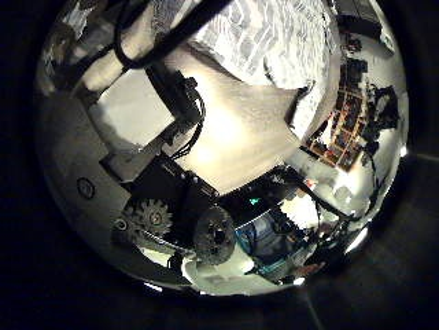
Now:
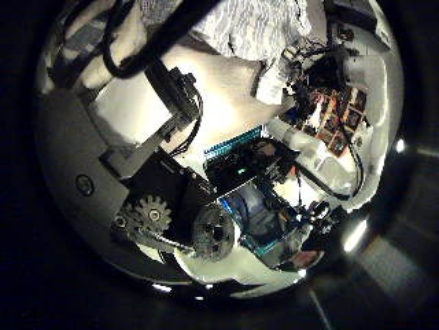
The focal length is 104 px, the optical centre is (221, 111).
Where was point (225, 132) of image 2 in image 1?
[247, 178]
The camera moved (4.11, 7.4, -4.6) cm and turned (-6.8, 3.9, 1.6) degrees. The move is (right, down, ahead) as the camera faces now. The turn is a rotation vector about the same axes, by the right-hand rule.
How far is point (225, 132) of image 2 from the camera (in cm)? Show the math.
In image 1: (247, 178)
Lens distortion: too large to triangulate
Depth ~ 29.0 cm
